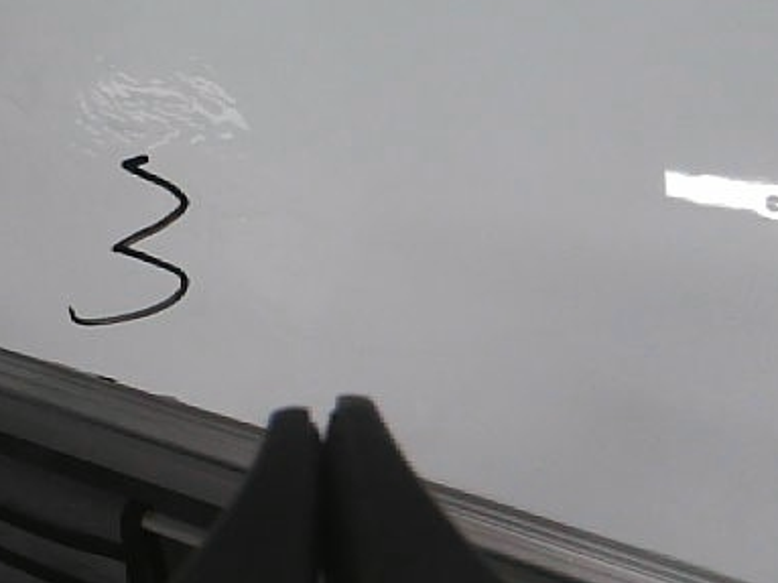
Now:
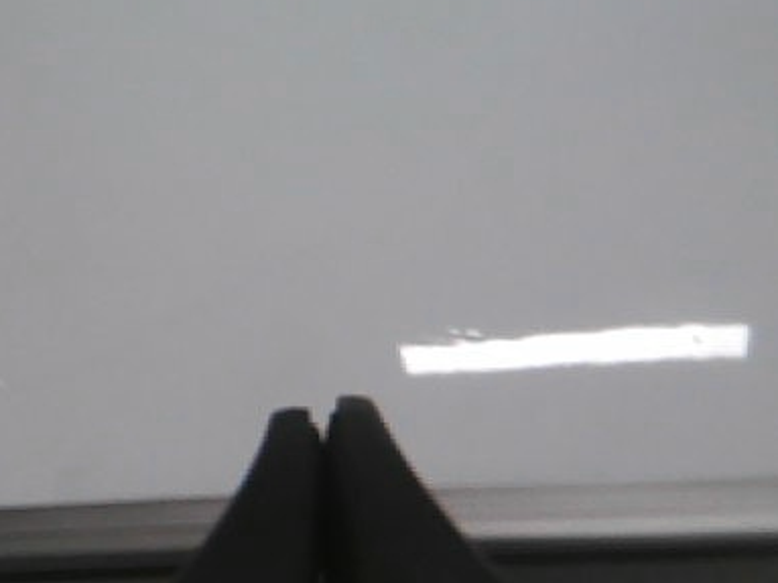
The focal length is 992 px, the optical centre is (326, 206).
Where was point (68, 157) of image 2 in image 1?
[456, 140]
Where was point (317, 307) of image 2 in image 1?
[684, 364]
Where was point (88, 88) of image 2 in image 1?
[489, 73]
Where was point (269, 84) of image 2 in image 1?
[686, 116]
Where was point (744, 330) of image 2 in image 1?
out of view
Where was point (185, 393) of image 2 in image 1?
[529, 403]
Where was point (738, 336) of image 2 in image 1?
out of view
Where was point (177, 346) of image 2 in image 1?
[530, 357]
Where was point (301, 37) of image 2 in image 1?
[736, 72]
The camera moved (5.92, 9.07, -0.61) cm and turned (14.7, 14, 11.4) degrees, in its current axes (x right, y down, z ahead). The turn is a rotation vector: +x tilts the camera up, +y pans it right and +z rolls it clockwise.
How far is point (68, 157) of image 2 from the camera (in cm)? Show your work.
Same point in image 1: (456, 140)
Lens distortion: small
Without the rotation = (456, 140) rotated by (-14.7, -14, -11.4) degrees = (223, 396)
Shift in y = 396 − 157 = 239 px
Pixels from centre = 396 − 206 = 190 px
Depth = (focal length × move down − pixels from centre × move ahead) ÷ shift = (992 × 9.07 − 190 × (-0.61)) ÷ 239 = (8997.44 − (-115.9)) ÷ 239 = 9113.34 ÷ 239 = 38.1 cm
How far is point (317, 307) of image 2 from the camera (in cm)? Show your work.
Same point in image 1: (684, 364)
Lens distortion: small
Without the rotation = (684, 364) rotated by (-14.7, -14, -11.4) degrees = (492, 570)
Shift in y = 570 − 307 = 263 px
Pixels from centre = 570 − 206 = 364 px
Depth = (focal length × move down − pixels from centre × move ahead) ÷ shift = (992 × 9.07 − 364 × (-0.61)) ÷ 263 = (8997.44 − (-222.04)) ÷ 263 = 9219.48 ÷ 263 = 35.1 cm
